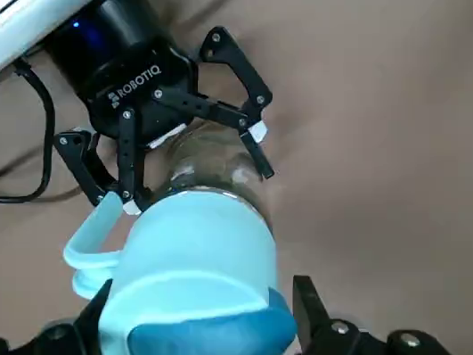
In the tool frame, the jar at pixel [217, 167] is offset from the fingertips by 0.00 metres to the right, 0.05 metres up and 0.05 metres forward.
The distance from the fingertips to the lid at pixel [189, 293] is 0.05 metres.
